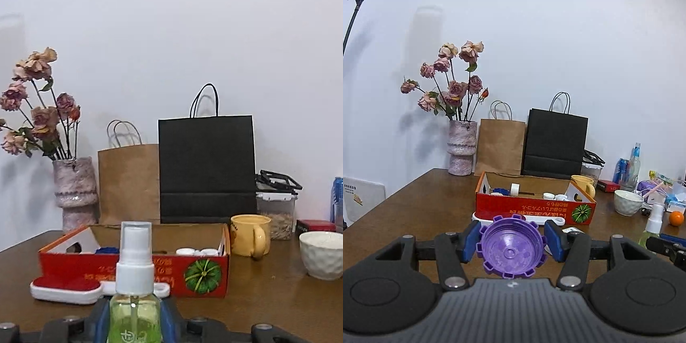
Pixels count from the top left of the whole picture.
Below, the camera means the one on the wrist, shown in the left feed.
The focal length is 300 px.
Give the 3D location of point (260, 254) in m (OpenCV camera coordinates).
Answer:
(0.188, 0.166, 0.595)

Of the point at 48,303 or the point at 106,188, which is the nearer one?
the point at 48,303

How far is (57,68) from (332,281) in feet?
3.37

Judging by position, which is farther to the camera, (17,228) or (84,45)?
(17,228)

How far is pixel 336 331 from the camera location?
1.028 ft

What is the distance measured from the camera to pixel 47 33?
0.98 m

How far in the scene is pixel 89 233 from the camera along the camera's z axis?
686 mm

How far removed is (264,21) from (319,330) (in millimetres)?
846

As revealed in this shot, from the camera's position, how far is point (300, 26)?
2.635 ft

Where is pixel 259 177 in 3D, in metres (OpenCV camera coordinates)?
(0.233, 0.009, 0.778)

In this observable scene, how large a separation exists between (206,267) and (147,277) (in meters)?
0.33

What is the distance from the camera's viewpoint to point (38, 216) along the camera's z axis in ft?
3.39

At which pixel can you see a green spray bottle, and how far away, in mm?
[134, 332], 118 mm

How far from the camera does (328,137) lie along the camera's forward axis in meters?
0.81

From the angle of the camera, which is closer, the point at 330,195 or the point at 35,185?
the point at 330,195

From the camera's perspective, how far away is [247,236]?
63.3cm

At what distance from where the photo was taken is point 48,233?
3.077 feet

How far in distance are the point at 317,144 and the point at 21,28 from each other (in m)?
1.14
